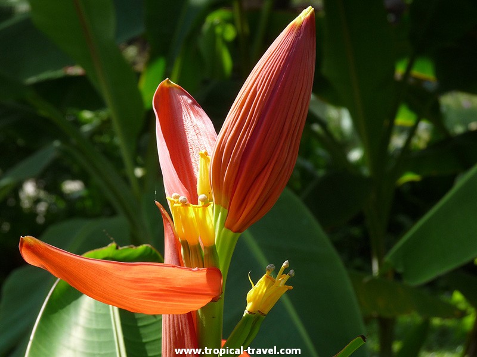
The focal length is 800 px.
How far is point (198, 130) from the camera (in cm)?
47.0
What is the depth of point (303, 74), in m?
0.41
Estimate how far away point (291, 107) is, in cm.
40.4
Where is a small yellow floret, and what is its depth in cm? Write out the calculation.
Location: (268, 290)
Endpoints: (248, 312), (288, 264)
Size in the image = √((288 - 248)² + (312 - 264)²) = 62 px
Real size ≈ 3.4 cm
Distance = focal length × real size / size in the image = 800 × 3.4 / 62 = 43.9 cm
